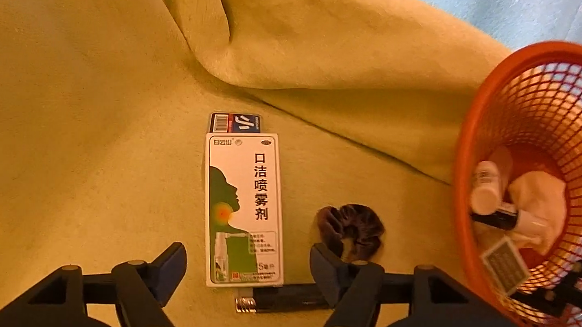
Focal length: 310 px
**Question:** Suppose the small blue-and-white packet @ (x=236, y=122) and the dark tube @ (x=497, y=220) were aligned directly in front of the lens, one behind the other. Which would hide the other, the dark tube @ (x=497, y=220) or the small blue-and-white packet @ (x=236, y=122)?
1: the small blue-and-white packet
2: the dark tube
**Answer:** 2

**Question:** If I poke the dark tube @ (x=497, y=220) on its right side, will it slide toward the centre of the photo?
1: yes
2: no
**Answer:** 1

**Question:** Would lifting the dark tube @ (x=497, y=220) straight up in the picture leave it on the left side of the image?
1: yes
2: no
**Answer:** 2

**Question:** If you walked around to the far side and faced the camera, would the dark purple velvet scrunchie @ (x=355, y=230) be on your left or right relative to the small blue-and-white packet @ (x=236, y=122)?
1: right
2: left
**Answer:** 2

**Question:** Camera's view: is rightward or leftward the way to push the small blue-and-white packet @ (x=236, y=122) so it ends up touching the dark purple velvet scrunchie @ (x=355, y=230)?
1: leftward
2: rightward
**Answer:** 2

